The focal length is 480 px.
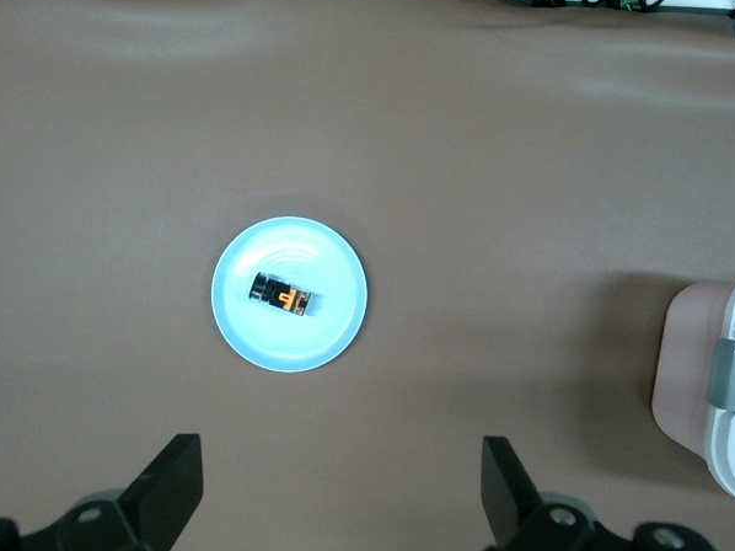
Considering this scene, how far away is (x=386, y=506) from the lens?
582mm

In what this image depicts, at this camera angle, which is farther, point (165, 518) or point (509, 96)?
point (509, 96)

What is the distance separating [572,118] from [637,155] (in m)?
0.094

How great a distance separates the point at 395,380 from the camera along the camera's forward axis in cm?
58.5

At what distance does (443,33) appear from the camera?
1.940 feet

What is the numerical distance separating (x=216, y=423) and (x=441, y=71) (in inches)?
20.29

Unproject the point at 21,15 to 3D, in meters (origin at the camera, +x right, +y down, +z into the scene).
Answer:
(-0.424, -0.319, 0.589)

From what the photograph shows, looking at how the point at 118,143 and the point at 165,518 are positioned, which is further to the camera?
the point at 118,143

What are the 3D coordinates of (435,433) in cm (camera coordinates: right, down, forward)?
(8.4, 19.5, 58.4)

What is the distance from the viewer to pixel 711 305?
493mm

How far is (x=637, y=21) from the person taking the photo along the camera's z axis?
0.593 metres

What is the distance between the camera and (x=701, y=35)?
23.32 inches

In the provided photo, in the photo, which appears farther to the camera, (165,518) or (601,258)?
(601,258)

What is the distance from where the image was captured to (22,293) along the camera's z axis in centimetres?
58.5

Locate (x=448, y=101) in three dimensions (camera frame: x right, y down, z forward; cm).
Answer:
(10.0, -21.5, 59.0)

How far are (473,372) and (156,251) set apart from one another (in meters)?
0.418

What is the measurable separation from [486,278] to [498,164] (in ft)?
0.467

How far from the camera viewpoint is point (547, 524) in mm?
100

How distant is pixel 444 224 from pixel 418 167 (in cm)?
7.7

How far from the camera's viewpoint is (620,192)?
0.590m

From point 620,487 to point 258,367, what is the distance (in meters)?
0.474
